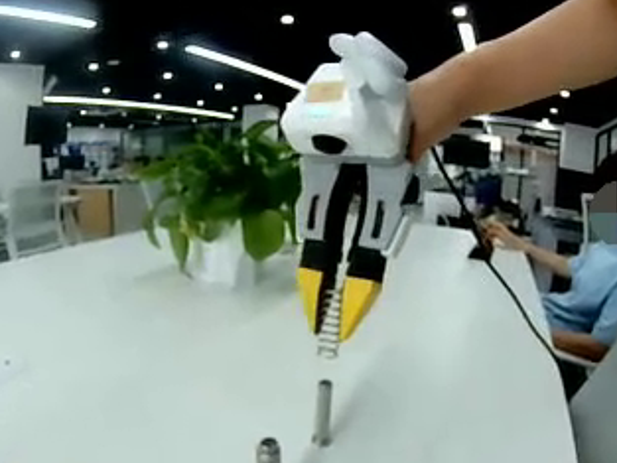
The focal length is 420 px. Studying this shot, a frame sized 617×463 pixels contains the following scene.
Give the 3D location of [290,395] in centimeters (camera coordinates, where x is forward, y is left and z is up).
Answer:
(39.6, 1.7, -16.3)

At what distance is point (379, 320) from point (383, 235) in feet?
1.222

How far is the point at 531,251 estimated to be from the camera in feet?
4.272

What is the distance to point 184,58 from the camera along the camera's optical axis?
5555mm

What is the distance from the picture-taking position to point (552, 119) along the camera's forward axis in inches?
216.96

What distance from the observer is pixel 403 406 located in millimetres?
381

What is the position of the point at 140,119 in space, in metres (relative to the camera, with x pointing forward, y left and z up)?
(6.082, 2.590, 1.856)

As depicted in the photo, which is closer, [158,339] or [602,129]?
[158,339]

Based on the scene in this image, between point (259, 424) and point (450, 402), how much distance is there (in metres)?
0.200

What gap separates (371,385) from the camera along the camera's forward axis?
424 millimetres

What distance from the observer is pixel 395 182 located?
28.7cm

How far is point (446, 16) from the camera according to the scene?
413.8 cm

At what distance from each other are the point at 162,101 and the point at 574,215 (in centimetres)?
577.2

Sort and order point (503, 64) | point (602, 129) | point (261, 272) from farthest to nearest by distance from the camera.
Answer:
1. point (602, 129)
2. point (261, 272)
3. point (503, 64)

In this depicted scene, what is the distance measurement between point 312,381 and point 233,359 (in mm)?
101

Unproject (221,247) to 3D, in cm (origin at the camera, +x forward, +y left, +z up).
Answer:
(73.8, 15.5, -2.6)

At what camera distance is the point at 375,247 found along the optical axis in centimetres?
28.8

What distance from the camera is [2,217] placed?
2435mm

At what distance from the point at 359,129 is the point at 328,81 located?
3.7 centimetres

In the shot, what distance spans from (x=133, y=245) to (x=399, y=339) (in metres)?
0.847

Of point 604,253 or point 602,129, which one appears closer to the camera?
point 604,253

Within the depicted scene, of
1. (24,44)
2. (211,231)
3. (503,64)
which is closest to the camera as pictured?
(503,64)

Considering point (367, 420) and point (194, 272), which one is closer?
point (367, 420)
